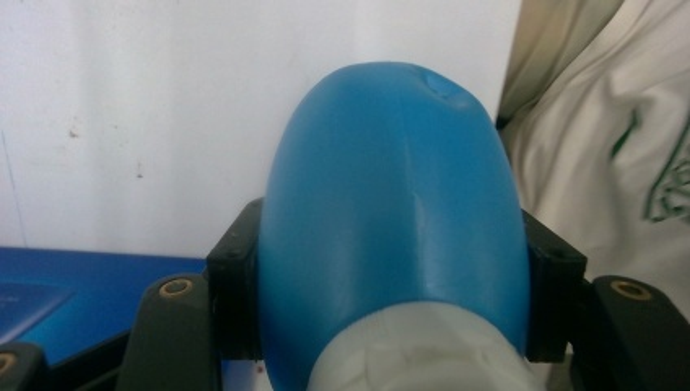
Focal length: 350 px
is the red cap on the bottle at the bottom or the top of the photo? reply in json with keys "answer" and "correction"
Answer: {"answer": "bottom", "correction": "the cap is white, not red"}
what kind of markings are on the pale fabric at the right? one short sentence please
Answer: it has some dark green printed or stitched markings.
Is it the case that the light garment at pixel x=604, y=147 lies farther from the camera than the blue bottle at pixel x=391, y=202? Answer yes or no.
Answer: yes
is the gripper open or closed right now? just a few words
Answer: closed around a bottle
